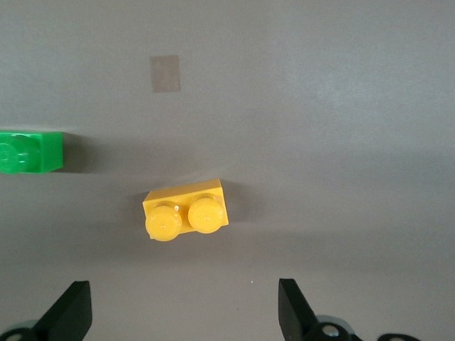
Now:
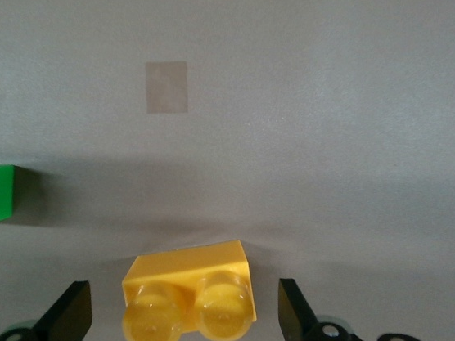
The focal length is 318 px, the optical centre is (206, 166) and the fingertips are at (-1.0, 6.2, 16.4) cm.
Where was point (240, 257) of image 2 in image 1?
[217, 186]
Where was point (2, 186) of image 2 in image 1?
[57, 146]
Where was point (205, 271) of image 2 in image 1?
[195, 194]
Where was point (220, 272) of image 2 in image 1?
[204, 194]
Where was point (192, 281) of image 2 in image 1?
[187, 199]
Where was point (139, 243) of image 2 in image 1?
[151, 182]
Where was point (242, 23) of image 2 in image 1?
[216, 26]
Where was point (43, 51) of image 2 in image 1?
[77, 50]
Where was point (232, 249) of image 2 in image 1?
[213, 182]
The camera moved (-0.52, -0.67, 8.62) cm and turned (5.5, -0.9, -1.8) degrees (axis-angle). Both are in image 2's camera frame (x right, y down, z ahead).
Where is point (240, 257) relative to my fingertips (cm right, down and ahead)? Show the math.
Same point in image 1: (217, 186)
Lens distortion: small
Corrected for the turn = (217, 186) rotated by (-5.5, 0.9, 1.8) degrees = (221, 217)
Disparity in y = 217 - 257 = -40 px
Pixels from centre = 217 - 166 = 51 px
Depth = (focal length · move down - pixels from centre · move ahead) / disparity = (318 · (-0.67) - 51 · 8.62) / (-40) = (-213.06 - 439.62) / (-40) = -652.68 / (-40) = 16.3 cm
Right of the camera = (x - centre x) · depth / focal length = (240 - 206) · 16.3 / 318 = 1.7 cm
Down from the camera = (y - centre y) · depth / focal length = (257 - 166) · 16.3 / 318 = 4.7 cm
Offset = (right, down, depth) - fingertips = (1.7, 4.7, 16.3) - (-1.0, 6.2, 16.4) = (2.7, -1.5, -0.1) cm
Would closing now pinch that exact spot? maybe
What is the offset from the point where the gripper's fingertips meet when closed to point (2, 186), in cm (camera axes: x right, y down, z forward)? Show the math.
Same point in image 1: (57, 146)
Lens distortion: small
Corrected for the turn = (57, 146) rotated by (-5.5, 0.9, 1.8) degrees = (64, 172)
Disparity in x = 64 - 2 = 62 px
Pixels from centre = 64 - 206 = -142 px
Depth = (focal length · move right - pixels from centre · move ahead) / disparity = (318 · (-0.52) - (-142) · 8.62) / 62 = (-165.36 - (-1224.04)) / 62 = 1058.68 / 62 = 17.1 cm
Right of the camera = (x - centre x) · depth / focal length = (2 - 206) · 17.1 / 318 = -11.0 cm
Down from the camera = (y - centre y) · depth / focal length = (186 - 166) · 17.1 / 318 = 1.1 cm
Offset = (right, down, depth) - fingertips = (-11.0, 1.1, 17.1) - (-1.0, 6.2, 16.4) = (-10.0, -5.1, 0.7) cm
Would closing now pinch that exact spot? no
